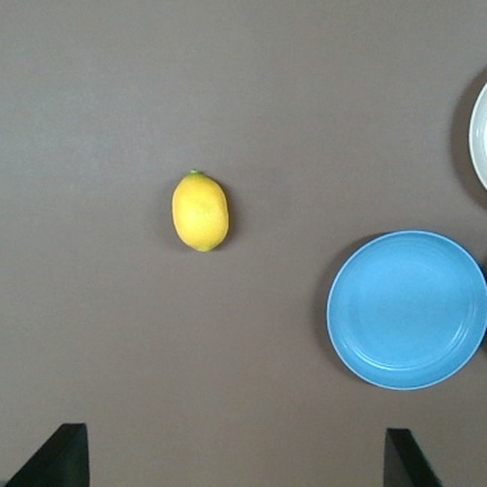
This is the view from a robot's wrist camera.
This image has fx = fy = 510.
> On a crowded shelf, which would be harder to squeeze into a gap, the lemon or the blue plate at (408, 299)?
the blue plate
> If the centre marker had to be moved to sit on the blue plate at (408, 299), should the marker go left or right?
right
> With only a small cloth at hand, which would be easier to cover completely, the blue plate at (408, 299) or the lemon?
the lemon
